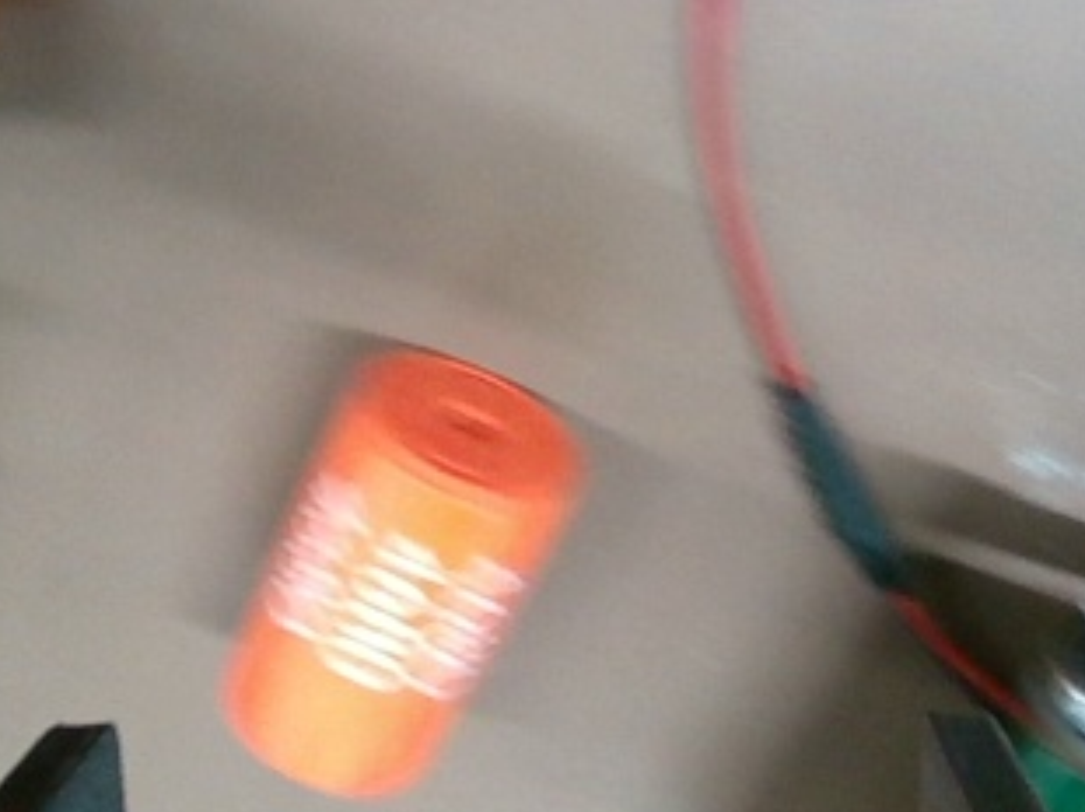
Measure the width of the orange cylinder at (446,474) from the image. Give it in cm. ~4.7 centimetres.
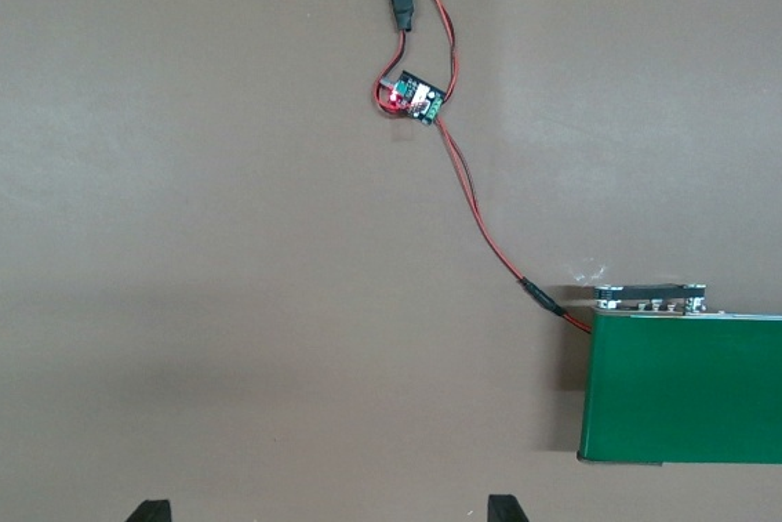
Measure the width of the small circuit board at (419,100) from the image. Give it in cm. ~3.3 centimetres.
